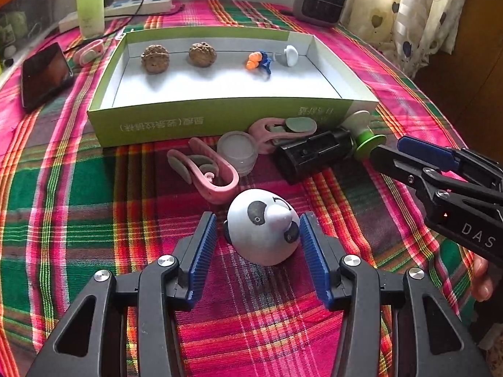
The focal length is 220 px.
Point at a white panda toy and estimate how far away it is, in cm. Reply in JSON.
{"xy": [264, 228], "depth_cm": 10.6}
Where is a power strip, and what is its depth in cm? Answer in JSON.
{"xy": [134, 3], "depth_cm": 30.4}
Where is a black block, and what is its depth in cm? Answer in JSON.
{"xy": [313, 153], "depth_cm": 14.8}
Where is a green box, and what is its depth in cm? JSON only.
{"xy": [200, 121], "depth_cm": 14.8}
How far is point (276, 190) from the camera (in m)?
0.148
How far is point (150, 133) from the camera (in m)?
0.142
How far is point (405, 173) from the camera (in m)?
0.116
